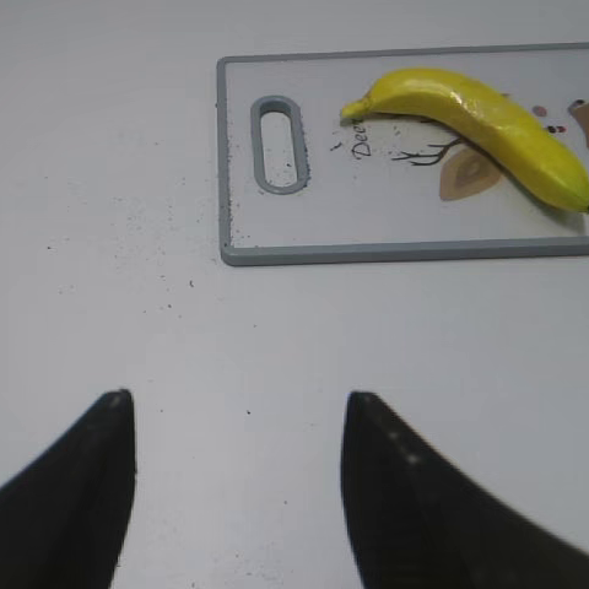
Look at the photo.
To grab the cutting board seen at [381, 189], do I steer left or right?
right
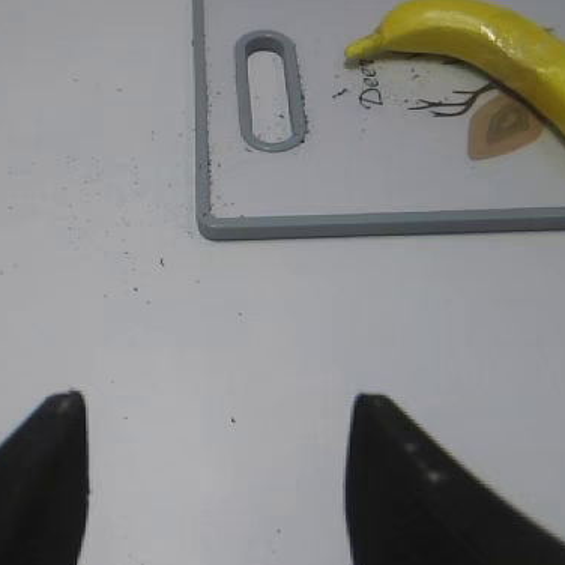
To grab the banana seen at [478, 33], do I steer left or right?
right
